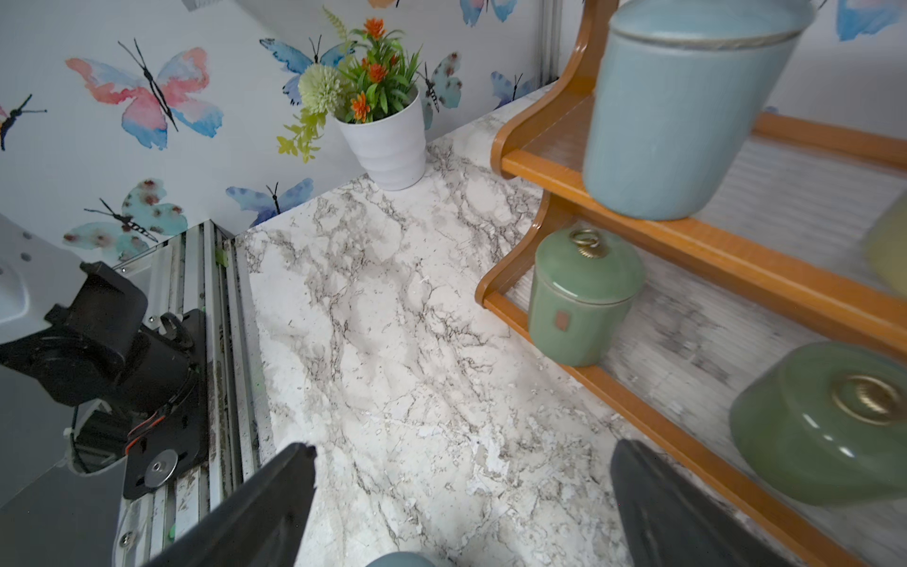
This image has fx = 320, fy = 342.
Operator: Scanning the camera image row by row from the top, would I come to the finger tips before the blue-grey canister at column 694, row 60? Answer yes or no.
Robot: no
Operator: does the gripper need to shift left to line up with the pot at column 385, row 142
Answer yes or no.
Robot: yes
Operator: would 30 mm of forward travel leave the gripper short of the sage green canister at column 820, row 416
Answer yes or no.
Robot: yes
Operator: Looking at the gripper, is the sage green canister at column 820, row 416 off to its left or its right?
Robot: right
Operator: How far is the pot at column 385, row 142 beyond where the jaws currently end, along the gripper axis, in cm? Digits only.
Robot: 40.9
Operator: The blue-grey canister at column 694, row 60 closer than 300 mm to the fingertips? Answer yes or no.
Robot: yes
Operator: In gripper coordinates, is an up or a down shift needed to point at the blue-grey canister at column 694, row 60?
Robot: up
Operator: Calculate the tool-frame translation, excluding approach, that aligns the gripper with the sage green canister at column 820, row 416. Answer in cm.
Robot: right by 19.4; down by 4.8
